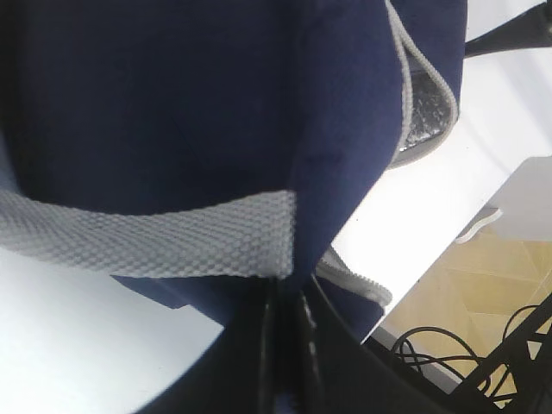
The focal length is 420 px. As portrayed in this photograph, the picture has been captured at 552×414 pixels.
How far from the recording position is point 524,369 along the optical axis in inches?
21.53

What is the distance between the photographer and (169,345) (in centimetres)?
21.8

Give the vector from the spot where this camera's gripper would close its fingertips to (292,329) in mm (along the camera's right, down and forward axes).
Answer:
(1, -4, -24)

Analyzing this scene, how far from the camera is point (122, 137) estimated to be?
0.140m

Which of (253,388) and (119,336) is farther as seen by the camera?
(119,336)

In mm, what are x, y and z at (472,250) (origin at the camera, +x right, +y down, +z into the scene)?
(802, 235, 1745)

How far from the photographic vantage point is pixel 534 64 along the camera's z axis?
0.449m

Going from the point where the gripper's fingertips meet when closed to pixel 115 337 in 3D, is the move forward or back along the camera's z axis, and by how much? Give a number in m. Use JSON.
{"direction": "forward", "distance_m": 0.084}

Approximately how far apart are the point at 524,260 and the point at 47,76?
7.070ft

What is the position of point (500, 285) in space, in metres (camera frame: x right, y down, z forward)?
(0.955, 0.394, 1.818)

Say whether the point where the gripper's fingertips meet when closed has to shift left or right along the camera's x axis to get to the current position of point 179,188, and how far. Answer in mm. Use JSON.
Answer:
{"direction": "left", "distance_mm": 34}

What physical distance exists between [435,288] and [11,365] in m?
1.662

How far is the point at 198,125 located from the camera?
142 millimetres

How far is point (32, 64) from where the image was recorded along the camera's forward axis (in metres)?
0.140

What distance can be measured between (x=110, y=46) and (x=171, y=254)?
80mm

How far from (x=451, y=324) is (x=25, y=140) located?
1.803 m

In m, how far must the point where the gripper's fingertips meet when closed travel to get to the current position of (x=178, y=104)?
0.077

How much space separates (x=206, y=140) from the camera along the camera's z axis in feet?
0.464

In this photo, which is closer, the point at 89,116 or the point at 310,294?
the point at 310,294

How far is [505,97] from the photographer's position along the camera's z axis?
0.425 meters

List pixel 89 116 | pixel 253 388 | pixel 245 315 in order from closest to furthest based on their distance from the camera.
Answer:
pixel 253 388, pixel 245 315, pixel 89 116

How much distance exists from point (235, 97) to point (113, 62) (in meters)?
0.042

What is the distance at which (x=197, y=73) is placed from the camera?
0.144 meters

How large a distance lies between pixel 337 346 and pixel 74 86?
0.384 ft

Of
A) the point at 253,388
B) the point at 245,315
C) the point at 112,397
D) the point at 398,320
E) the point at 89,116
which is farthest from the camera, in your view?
the point at 398,320

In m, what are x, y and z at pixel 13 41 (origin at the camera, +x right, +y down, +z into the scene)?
(-0.085, -0.049, 0.139)

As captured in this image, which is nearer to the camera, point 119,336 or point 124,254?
point 124,254
